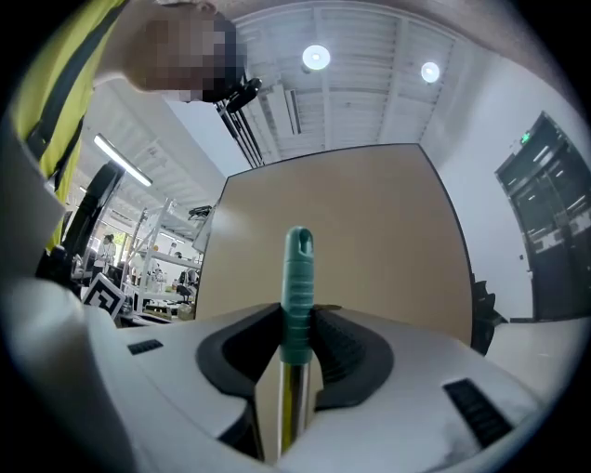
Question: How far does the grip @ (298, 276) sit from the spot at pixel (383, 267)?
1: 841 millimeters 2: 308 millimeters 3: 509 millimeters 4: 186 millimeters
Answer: 2: 308 millimeters

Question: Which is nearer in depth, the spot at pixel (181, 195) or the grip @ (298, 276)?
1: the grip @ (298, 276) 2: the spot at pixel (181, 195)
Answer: 1: the grip @ (298, 276)

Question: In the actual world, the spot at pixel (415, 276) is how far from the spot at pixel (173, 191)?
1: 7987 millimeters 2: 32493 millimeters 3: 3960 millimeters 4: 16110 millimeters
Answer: 3: 3960 millimeters

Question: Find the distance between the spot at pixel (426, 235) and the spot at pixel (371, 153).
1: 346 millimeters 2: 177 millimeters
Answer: 1: 346 millimeters

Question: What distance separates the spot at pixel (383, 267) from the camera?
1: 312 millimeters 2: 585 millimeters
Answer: 1: 312 millimeters

